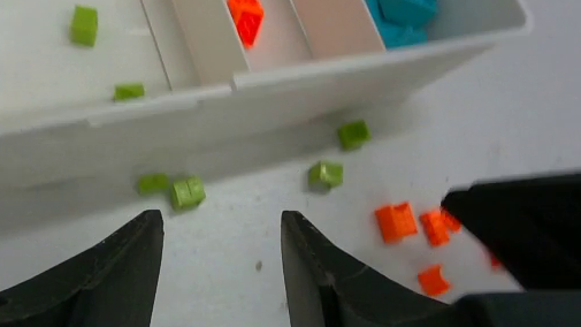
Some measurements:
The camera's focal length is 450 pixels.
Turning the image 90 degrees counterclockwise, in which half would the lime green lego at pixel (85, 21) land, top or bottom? Bottom
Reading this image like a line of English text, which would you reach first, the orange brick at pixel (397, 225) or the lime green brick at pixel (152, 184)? The lime green brick
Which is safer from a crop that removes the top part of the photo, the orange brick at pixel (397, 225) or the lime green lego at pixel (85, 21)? The orange brick
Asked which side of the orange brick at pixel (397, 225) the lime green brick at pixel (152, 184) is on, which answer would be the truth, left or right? Left
